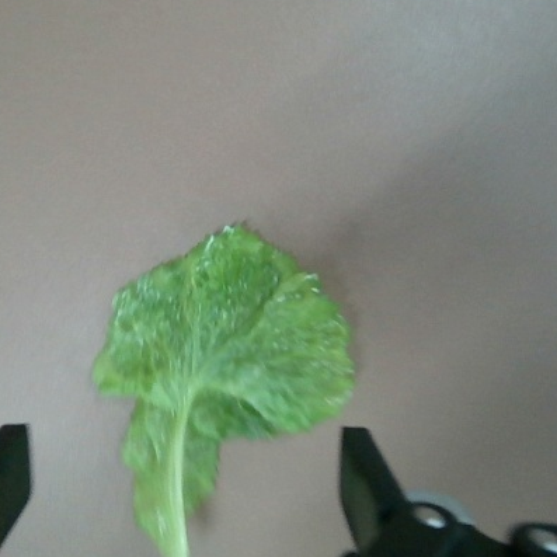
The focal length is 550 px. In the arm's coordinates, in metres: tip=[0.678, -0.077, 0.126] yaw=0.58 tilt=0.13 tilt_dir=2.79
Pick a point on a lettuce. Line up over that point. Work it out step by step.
Lettuce: pixel (229, 340)
Going straight down, the gripper lands at: (215, 380)
Error right in the picture ≈ 0.007 m
Error up in the picture ≈ 0.020 m
Picture right, in the arm's axes = (cos(yaw), sin(yaw)) = (cos(0.58), sin(0.58)) = (0.836, 0.548)
Picture up, in the arm's axes = (-sin(yaw), cos(yaw)) = (-0.548, 0.836)
Move = error right * picture right + error up * picture up = 0.007 * (0.836, 0.548) + 0.020 * (-0.548, 0.836) = (-0.005, 0.021) m
Target = tip + move = (0.678, -0.077) + (-0.005, 0.021) = (0.673, -0.056) m
Distance to move = sqrt((-0.005)^2 + 0.021^2) = 0.022 m
Lined up already (within 0.02 m)? 0.022 >= 0.02, so no
